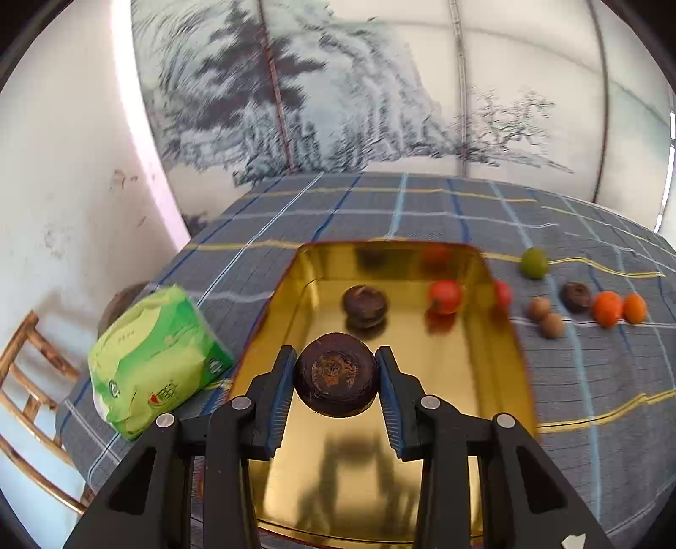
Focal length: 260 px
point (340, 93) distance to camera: 21.2 in
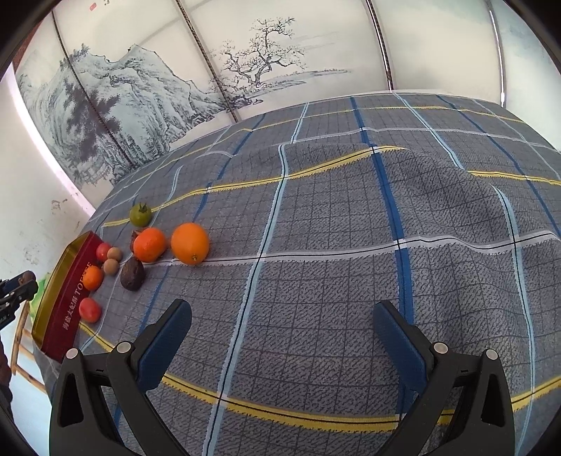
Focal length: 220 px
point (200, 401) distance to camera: 4.1 in
